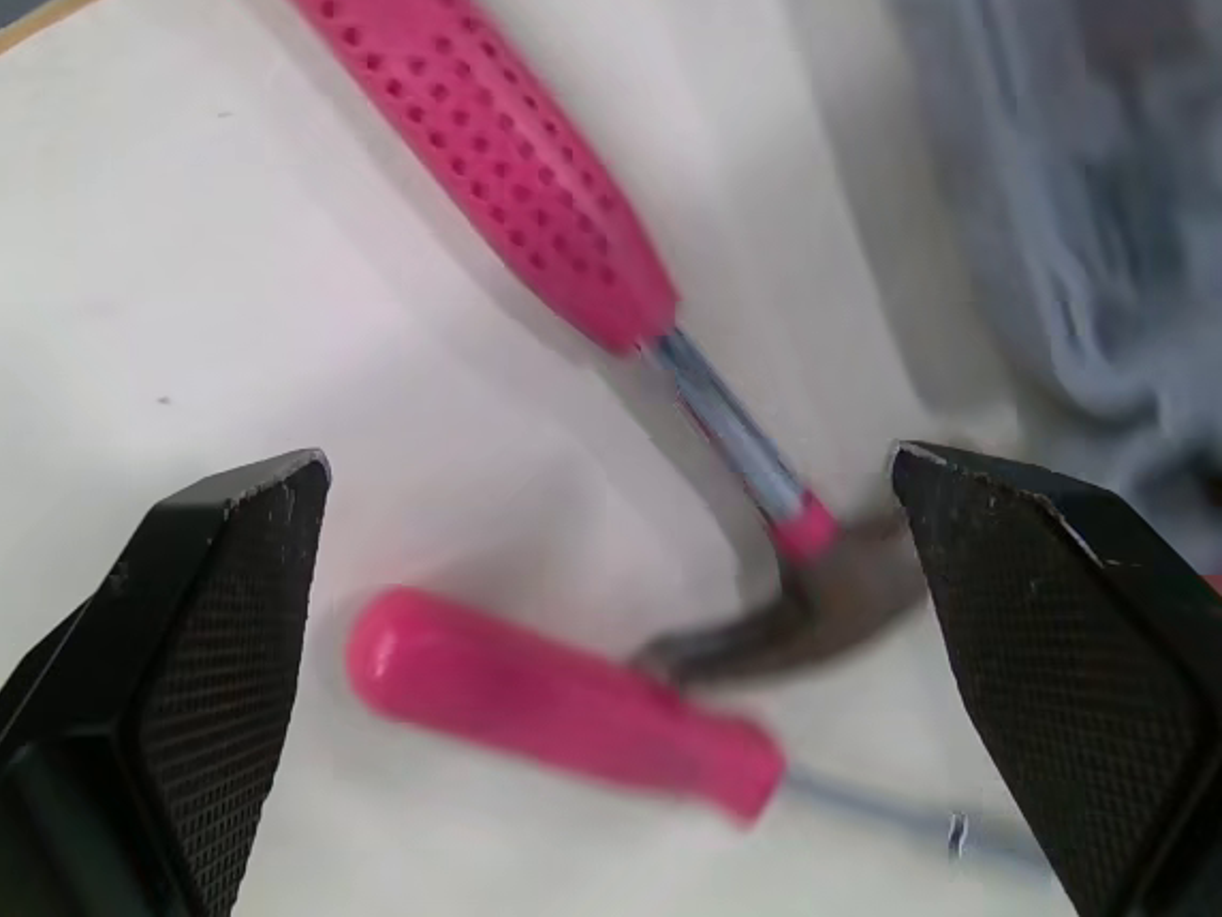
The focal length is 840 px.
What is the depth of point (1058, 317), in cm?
13.5
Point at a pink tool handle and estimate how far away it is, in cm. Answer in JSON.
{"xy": [436, 665], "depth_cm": 12.9}
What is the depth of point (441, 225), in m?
0.130
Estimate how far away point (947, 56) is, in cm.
12.6
